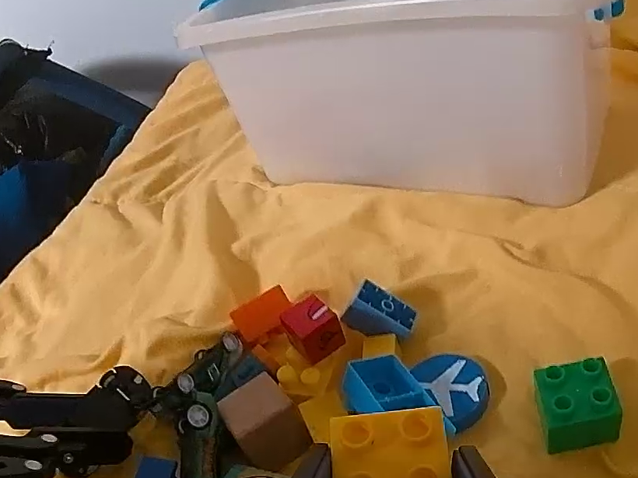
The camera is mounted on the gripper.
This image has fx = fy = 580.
With one ping from a sonar on the camera, would it pick up the echo off the yellow brick at x=391, y=474 after the one off the blue aeroplane disc?
a: yes b: no
=> b: no
Listing them left to right as the camera sees them, which should I name first, the green brick at x=576, y=404 or the blue aeroplane disc?
a: the blue aeroplane disc b: the green brick
=> a: the blue aeroplane disc
If something struck the blue aeroplane disc on its left as seen in the photo, would the blue aeroplane disc move toward the middle or the edge of the frame?
a: the middle b: the edge
=> b: the edge
To give the yellow brick at x=391, y=474 more sideways clearance from the green brick at x=576, y=404, which way should the yellow brick at x=391, y=474 be slid in the image, left or right?
a: right b: left
=> b: left
